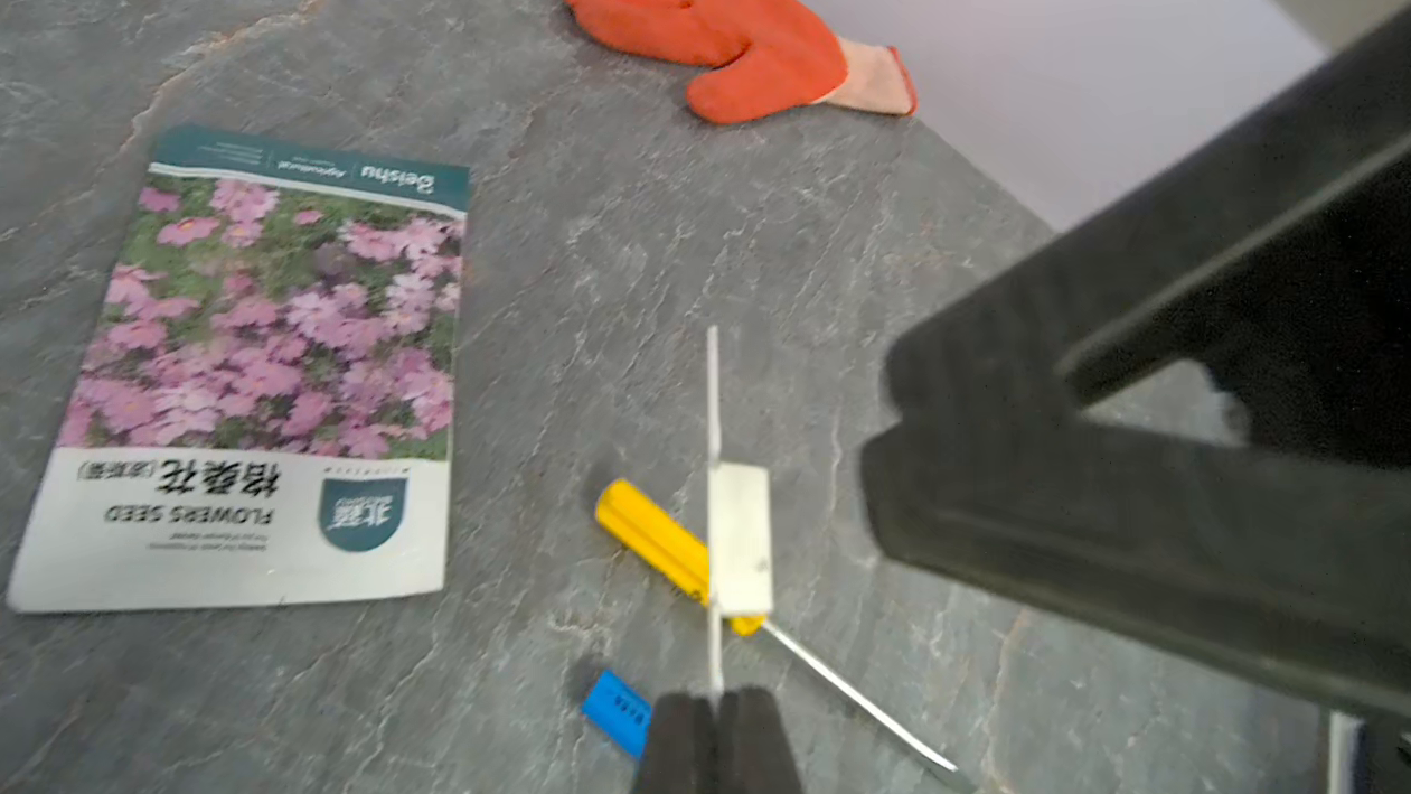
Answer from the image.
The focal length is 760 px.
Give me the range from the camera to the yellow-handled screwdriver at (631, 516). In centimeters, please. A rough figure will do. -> 26 centimeters or so.
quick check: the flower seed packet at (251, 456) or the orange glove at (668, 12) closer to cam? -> The flower seed packet is closest.
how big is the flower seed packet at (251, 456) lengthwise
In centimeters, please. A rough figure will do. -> Roughly 17 centimeters at its longest.
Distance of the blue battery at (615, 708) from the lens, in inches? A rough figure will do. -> Its depth is about 9 inches.
